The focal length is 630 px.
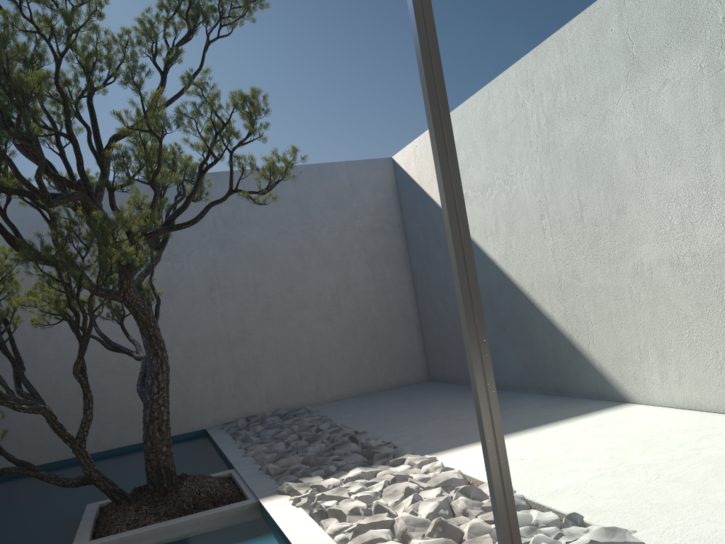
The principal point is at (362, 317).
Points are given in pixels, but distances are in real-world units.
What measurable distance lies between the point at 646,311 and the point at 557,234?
0.28 meters

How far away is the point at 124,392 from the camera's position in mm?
6504

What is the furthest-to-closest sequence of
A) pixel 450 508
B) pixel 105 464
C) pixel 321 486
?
pixel 105 464 > pixel 321 486 > pixel 450 508

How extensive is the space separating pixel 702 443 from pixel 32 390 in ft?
11.8

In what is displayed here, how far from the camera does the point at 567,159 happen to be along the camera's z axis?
4.45 ft

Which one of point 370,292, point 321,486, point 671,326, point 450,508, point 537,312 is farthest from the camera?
point 370,292

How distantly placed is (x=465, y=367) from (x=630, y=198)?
541 cm

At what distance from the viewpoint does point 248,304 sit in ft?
22.9

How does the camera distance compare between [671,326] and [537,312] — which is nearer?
[537,312]

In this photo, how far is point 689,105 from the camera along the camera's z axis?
148cm

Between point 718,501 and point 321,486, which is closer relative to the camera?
point 718,501

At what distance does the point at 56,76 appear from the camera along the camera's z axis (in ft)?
9.90

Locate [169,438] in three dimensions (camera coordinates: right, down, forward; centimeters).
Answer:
(-117, 73, 379)

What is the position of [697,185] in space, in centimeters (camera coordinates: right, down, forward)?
(79, -31, 148)

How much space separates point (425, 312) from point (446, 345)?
555 millimetres

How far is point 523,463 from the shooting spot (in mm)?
1287

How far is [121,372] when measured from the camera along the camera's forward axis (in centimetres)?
650

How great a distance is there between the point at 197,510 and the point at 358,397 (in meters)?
3.66

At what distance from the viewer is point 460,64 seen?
1.28m

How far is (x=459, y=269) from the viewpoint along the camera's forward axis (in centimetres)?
124

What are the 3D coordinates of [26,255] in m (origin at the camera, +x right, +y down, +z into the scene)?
(-1.82, -0.34, 3.39)

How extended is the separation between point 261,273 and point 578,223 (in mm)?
5900
